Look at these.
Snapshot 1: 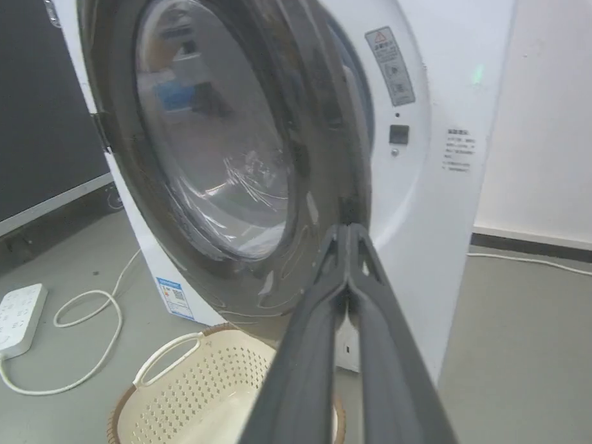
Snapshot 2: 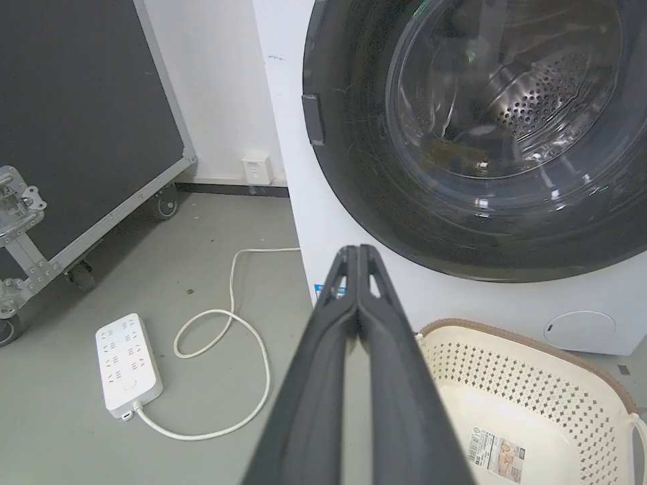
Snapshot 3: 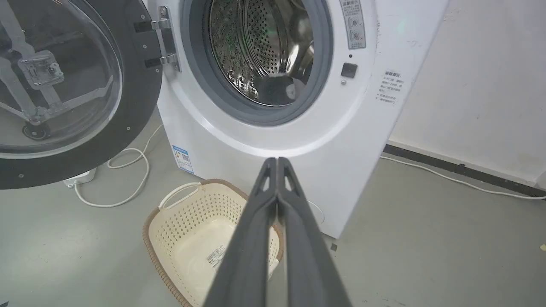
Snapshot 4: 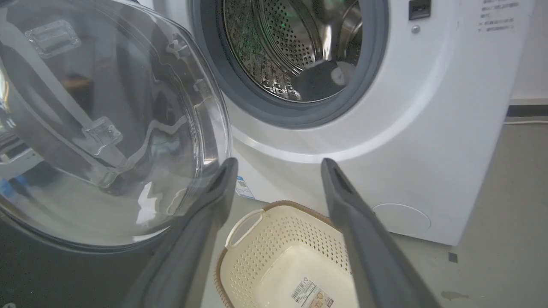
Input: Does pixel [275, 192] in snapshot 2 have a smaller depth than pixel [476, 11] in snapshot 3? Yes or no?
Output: no
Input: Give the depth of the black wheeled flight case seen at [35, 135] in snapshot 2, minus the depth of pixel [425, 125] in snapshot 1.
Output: 0.407 meters
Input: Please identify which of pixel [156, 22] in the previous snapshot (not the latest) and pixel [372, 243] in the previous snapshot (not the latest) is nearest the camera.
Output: pixel [156, 22] in the previous snapshot (not the latest)
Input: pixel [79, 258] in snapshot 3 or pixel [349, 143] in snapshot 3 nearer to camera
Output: pixel [349, 143] in snapshot 3
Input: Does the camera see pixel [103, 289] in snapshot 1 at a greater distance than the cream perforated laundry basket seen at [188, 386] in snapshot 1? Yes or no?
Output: yes
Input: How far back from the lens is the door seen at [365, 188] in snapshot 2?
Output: about 0.450 meters
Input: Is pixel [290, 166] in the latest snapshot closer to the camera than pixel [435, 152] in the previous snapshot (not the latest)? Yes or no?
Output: yes
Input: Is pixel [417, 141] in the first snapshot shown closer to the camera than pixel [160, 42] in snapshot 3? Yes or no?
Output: yes
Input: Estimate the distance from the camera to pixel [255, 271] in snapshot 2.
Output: about 0.938 meters
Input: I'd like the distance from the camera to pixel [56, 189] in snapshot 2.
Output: about 0.799 meters
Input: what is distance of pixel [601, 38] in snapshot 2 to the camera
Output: about 0.308 meters
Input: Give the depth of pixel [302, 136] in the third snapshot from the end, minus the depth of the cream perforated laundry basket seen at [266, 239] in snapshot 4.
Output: -0.072 meters
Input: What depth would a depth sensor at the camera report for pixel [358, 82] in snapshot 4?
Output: about 0.313 meters
